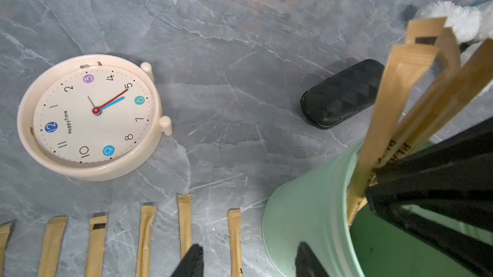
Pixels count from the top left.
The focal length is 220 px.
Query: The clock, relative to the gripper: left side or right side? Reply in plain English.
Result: My answer: left.
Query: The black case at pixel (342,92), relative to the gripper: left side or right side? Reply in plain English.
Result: My answer: right.
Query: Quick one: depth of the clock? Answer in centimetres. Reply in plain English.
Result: 22.8 cm.
